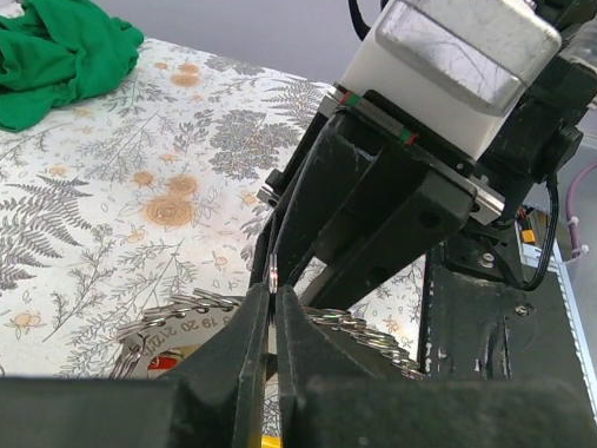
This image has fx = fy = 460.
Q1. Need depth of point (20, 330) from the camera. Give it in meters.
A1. roughly 0.294 meters

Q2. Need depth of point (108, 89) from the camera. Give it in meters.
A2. roughly 0.548 meters

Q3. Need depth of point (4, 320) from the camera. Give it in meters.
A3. roughly 0.298 meters

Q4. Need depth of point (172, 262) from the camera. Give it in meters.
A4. roughly 0.365 meters

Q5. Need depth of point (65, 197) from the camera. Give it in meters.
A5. roughly 0.401 meters

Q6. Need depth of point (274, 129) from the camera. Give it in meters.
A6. roughly 0.560 meters

